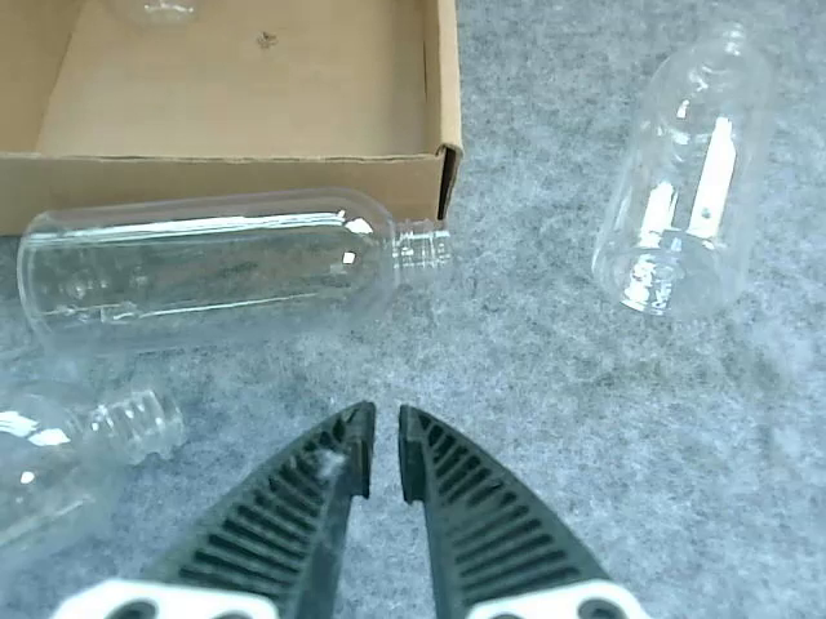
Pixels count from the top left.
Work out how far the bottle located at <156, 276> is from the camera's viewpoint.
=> About 159 mm.
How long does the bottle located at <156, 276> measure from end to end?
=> It comes to about 111 mm.
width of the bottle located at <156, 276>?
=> Approximately 41 mm.
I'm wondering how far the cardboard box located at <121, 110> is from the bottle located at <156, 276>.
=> Just about 90 mm.
